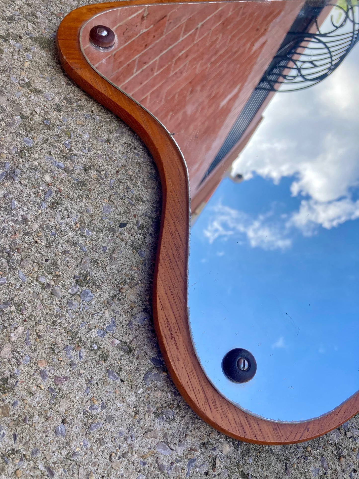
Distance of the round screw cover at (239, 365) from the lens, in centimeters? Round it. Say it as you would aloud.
Twenty-eight centimetres
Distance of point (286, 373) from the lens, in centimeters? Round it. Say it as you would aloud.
Twenty-nine centimetres
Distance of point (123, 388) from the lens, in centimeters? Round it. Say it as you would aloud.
Twenty-eight centimetres
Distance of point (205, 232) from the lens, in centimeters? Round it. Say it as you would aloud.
Thirty-one centimetres
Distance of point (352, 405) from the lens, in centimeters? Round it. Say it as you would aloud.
Twenty-nine centimetres
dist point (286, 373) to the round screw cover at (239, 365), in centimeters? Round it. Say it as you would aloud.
Three centimetres
